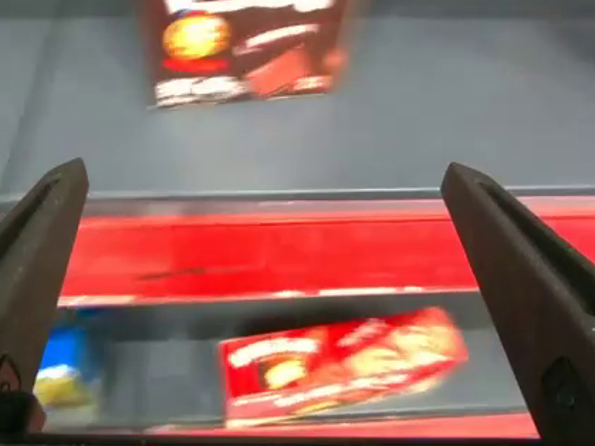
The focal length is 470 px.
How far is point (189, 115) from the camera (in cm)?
23.3
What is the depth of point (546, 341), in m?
0.08
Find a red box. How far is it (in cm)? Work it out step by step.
Pixel: (301, 372)
Edges: (226, 385), (463, 345)
Apparent span = sqrt((463 - 226)^2 + (385 - 345)^2) = 240 px
Physical span ≈ 24.8 cm
Distance from the camera = focal length * physical span / apparent span = 470 * 24.8 / 240 = 48.6 cm
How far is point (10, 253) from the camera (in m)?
0.09
